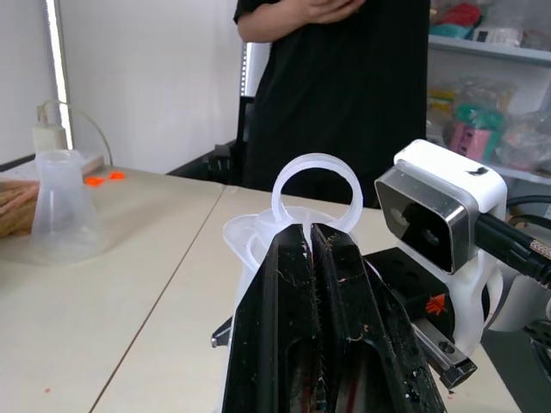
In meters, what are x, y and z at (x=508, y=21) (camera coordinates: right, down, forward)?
(0.916, -0.734, 1.299)

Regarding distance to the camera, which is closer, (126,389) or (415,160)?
(415,160)

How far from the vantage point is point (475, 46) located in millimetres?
1295

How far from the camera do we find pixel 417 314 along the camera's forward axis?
142 mm

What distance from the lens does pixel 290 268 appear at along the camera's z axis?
0.072m

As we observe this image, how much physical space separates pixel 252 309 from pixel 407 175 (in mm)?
96

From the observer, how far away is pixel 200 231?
0.532 m

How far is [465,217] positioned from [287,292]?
0.084m

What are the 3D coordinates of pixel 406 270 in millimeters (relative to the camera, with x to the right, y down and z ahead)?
(63, 29, 159)

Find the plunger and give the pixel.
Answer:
(316,184)

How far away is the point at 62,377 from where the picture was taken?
11.03 inches

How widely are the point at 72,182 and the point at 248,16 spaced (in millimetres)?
614

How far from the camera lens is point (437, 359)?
5.03 inches

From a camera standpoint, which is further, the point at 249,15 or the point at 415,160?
the point at 249,15

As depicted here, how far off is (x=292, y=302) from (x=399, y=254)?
0.124 m

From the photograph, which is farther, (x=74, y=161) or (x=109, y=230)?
(x=109, y=230)

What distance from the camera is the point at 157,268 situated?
434mm

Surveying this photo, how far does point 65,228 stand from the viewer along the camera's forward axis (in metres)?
0.410
